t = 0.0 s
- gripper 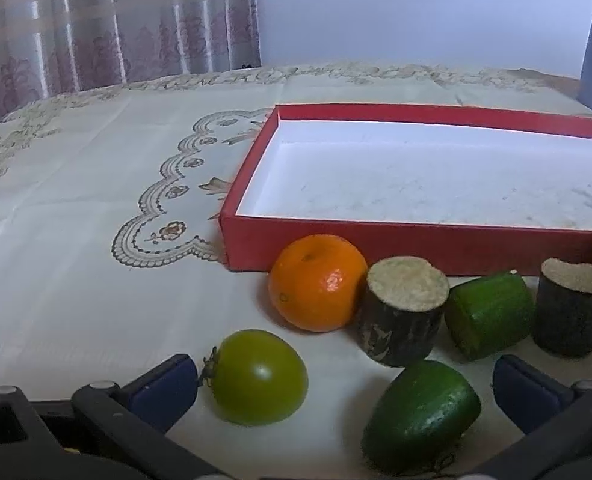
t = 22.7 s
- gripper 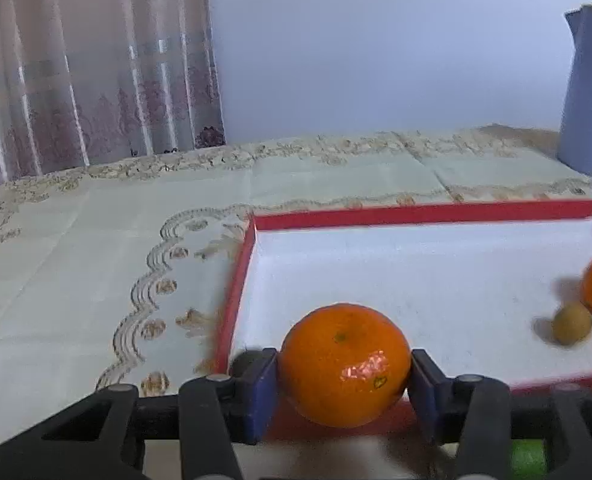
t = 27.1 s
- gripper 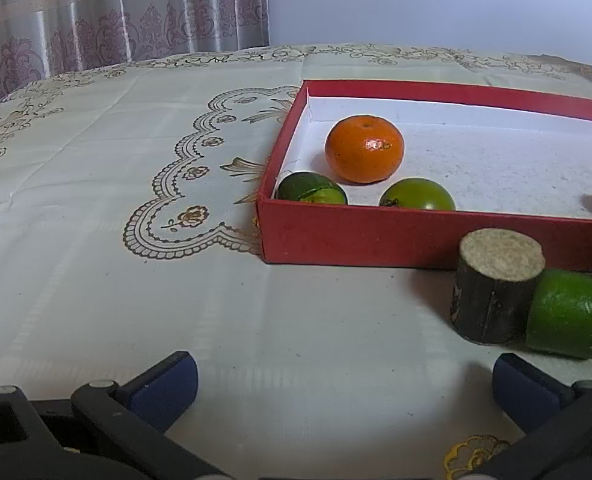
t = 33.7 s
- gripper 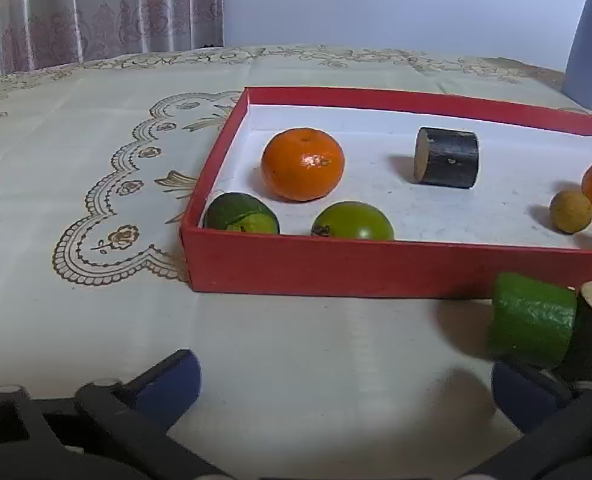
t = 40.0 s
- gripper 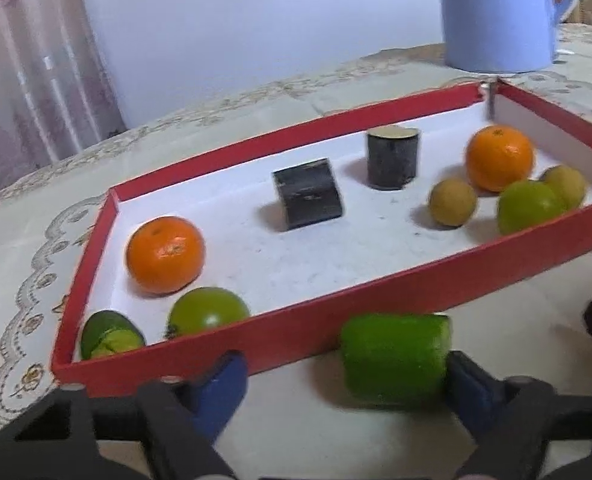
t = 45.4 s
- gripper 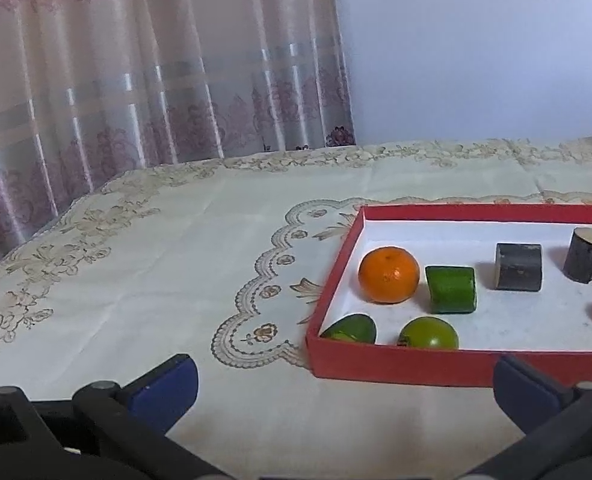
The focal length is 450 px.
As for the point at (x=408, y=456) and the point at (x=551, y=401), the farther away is the point at (x=408, y=456).
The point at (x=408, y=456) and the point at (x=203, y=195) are 47.7 cm apart.
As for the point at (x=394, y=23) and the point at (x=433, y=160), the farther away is the point at (x=394, y=23).
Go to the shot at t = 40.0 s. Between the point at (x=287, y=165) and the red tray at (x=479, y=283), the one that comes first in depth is the red tray at (x=479, y=283).
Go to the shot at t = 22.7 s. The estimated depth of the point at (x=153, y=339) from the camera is 27.9 cm.
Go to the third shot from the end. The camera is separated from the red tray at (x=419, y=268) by 17.3 cm.
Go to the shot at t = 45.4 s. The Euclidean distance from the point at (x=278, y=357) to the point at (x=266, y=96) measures 106.3 cm.
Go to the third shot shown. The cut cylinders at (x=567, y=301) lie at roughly 13.4 cm from the camera.
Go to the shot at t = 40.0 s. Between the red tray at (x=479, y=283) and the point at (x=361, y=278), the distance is 6.0 cm.
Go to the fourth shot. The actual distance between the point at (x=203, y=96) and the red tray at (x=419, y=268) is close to 31.8 cm.
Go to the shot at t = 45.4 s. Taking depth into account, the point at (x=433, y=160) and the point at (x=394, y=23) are 79.2 cm apart.
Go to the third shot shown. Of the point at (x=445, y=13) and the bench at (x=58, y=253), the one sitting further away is the point at (x=445, y=13).
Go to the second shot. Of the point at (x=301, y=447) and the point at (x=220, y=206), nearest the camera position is the point at (x=301, y=447).
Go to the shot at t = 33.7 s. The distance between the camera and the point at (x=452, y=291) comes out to 18.1 cm.
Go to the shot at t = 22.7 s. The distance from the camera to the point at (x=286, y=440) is 19.9 cm.
